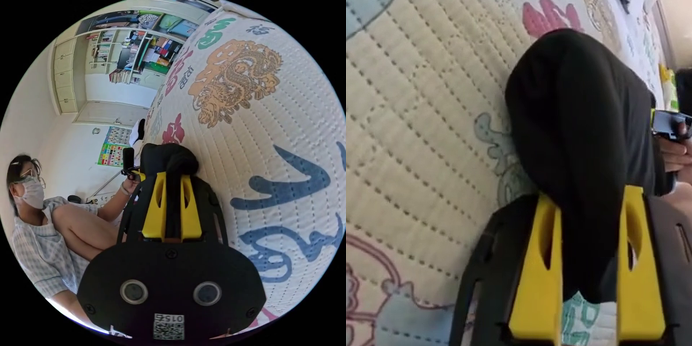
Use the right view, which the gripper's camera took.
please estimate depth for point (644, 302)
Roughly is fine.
59 mm.
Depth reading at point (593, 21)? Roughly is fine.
269 mm.
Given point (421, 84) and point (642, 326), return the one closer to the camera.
Point (642, 326).
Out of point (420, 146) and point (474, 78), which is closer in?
Point (420, 146).
